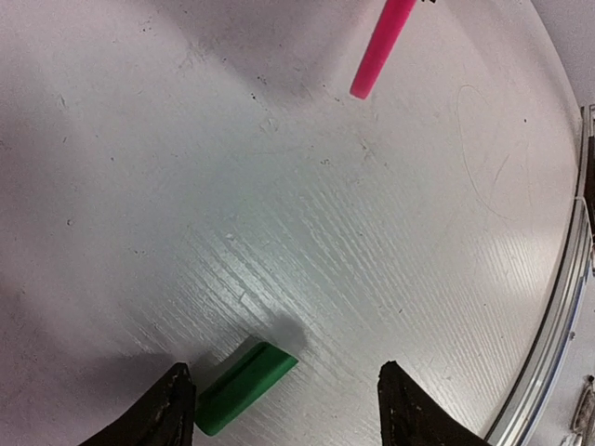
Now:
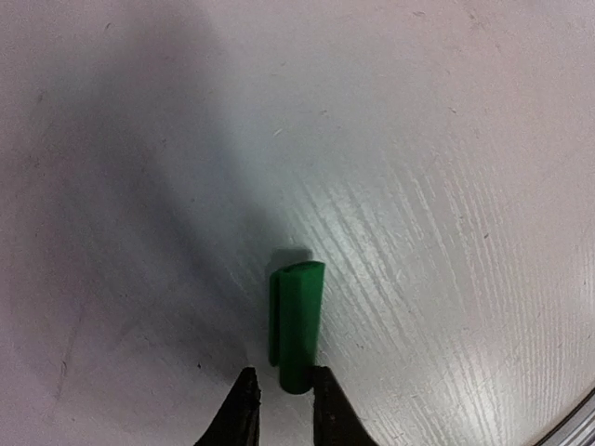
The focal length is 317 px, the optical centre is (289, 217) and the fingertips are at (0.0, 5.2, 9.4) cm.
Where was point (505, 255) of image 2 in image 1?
[418, 317]
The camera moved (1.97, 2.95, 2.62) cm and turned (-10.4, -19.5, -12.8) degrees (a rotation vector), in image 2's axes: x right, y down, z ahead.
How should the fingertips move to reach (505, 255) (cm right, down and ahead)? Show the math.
Match in image 1: (418, 317)
Lens distortion: too large to triangulate
Estimated depth ≈ 9.8 cm
Right of the camera ≈ 8.0 cm
Down from the camera ≈ 1.4 cm
From the fingertips = (right, down, depth) - fingertips = (8.0, 1.4, 9.8) - (0.0, 5.2, 9.4) = (8.0, -3.8, 0.4) cm
Would the fingertips close on that exact spot? no
